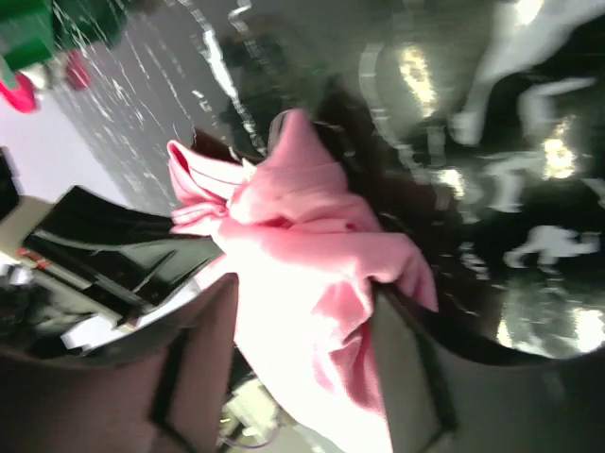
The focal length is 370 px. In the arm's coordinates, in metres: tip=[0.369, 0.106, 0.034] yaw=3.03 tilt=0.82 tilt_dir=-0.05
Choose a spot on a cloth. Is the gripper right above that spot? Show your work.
Cloth: pixel (305, 245)
Where the gripper would land: (301, 278)
Gap right in the picture ≈ 0.002 m
Gap up in the picture ≈ 0.024 m
Picture right, in the arm's axes = (cos(yaw), sin(yaw)) = (cos(3.03), sin(3.03)) = (-0.994, 0.111)
Picture up, in the arm's axes = (-sin(yaw), cos(yaw)) = (-0.111, -0.994)
Move = gap right × picture right + gap up × picture up = 0.002 × (-0.994, 0.111) + 0.024 × (-0.111, -0.994) = (-0.005, -0.024) m
Goal = tip + move = (0.369, 0.106) + (-0.005, -0.024) = (0.364, 0.082) m
Distance to move = √((-0.005)² + (-0.024)²) = 0.025 m
Lined up (within 0.02 m)? 0.025 ≥ 0.02, so no
